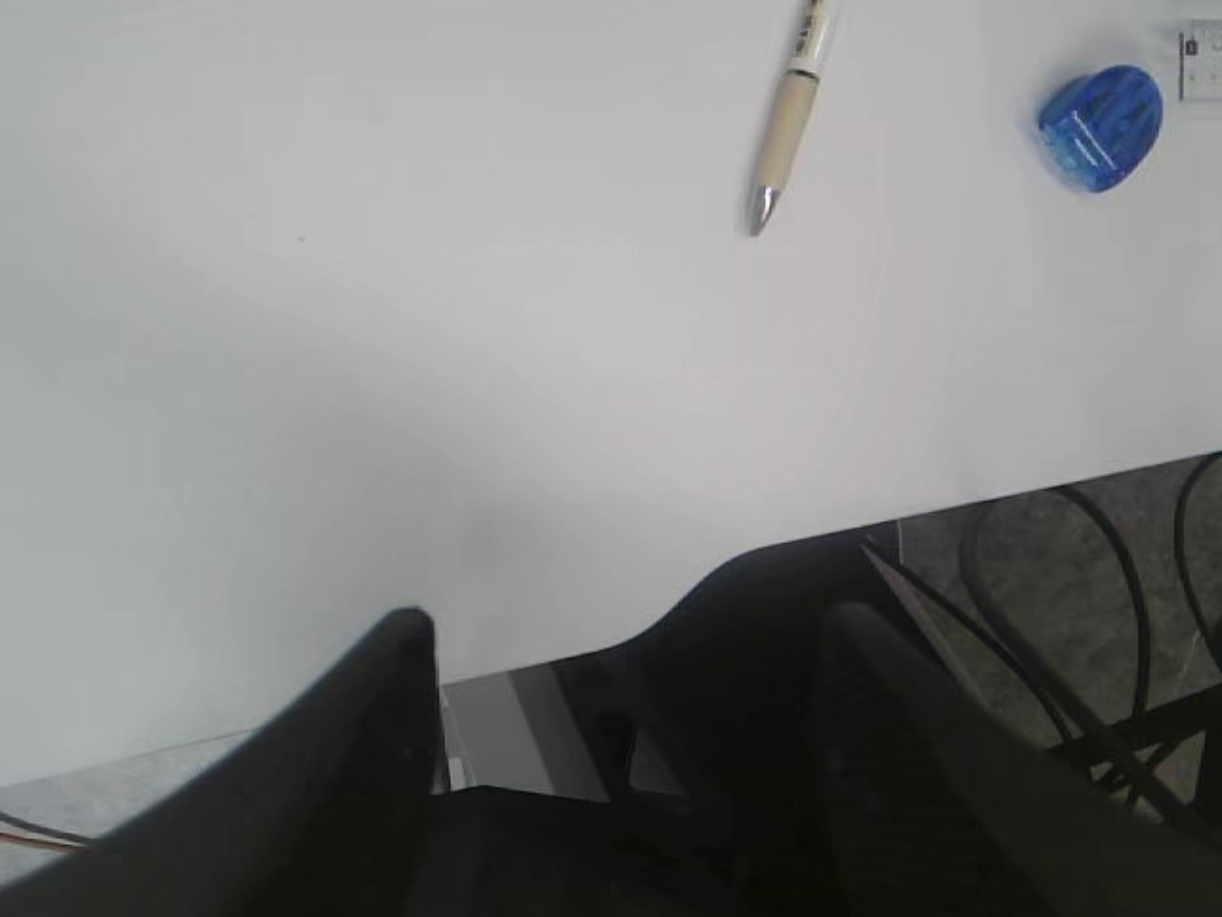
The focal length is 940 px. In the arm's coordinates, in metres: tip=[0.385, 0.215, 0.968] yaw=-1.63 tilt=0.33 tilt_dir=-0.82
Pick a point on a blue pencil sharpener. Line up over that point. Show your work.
Blue pencil sharpener: pixel (1100, 125)
Going straight down, the gripper lands at: (483, 447)
Offset right in the picture ≈ 0.219 m
Offset up in the picture ≈ 0.112 m
Picture right, in the arm's axes = (cos(yaw), sin(yaw)) = (cos(-1.63), sin(-1.63)) = (-0.059, -0.998)
Picture up, in the arm's axes = (-sin(yaw), cos(yaw)) = (0.998, -0.059)
Move = offset right × picture right + offset up × picture up = 0.219 × (-0.059, -0.998) + 0.112 × (0.998, -0.059) = (0.099, -0.225) m
Goal = tip + move = (0.385, 0.215) + (0.099, -0.225) = (0.484, -0.010) m
Distance to move = √(0.099² + (-0.225)²) = 0.246 m
Lined up to begin with (within 0.02 m)? 0.246 ≥ 0.02, so no
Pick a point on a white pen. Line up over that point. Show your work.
White pen: pixel (799, 86)
Going straight down, the gripper lands at: (483, 447)
Offset right in the picture ≈ 0.106 m
Offset up in the picture ≈ 0.120 m
Picture right, in the arm's axes = (cos(yaw), sin(yaw)) = (cos(-1.63), sin(-1.63)) = (-0.059, -0.998)
Picture up, in the arm's axes = (-sin(yaw), cos(yaw)) = (0.998, -0.059)
Move = offset right × picture right + offset up × picture up = 0.106 × (-0.059, -0.998) + 0.120 × (0.998, -0.059) = (0.114, -0.113) m
Goal = tip + move = (0.385, 0.215) + (0.114, -0.113) = (0.499, 0.102) m
Distance to move = √(0.114² + (-0.113)²) = 0.161 m
Lined up to begin with (within 0.02 m)? 0.161 ≥ 0.02, so no
